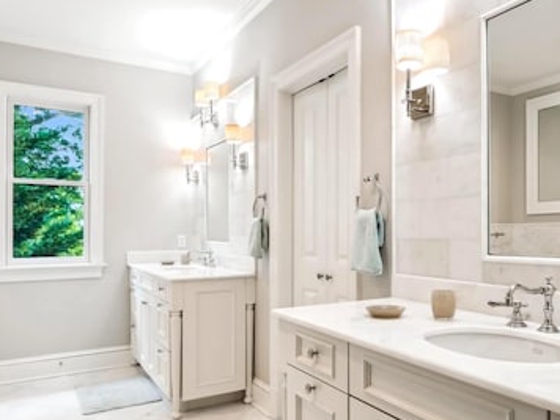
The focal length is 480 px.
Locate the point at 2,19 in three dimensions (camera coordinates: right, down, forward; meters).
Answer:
(-2.04, -1.42, 3.99)

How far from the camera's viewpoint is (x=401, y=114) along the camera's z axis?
81.0 inches

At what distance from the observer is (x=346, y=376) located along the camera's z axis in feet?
4.66

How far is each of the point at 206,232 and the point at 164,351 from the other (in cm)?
128

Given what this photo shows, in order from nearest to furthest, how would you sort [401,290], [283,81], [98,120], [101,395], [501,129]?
[501,129] → [401,290] → [283,81] → [101,395] → [98,120]

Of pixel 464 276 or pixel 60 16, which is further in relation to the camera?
pixel 60 16

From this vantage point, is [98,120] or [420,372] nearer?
[420,372]

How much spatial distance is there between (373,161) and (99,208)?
9.75 ft

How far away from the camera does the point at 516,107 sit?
1.58m

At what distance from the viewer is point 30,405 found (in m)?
3.62

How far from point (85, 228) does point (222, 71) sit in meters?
1.83

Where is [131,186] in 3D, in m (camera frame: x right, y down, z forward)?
(-1.31, -0.21, 4.60)

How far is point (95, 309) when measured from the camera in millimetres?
4439

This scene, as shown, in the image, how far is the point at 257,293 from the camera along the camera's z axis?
11.1 ft

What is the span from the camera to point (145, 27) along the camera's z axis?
3986 mm

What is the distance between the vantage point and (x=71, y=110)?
4538 mm

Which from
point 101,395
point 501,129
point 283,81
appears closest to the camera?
point 501,129

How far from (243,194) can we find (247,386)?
1.37 meters

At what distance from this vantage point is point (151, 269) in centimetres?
389

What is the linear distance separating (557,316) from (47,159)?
13.9ft

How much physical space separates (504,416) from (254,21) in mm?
3236

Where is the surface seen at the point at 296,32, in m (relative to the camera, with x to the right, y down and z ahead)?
(0.11, -1.08, 2.98)

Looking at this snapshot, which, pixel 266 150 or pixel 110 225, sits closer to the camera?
pixel 266 150
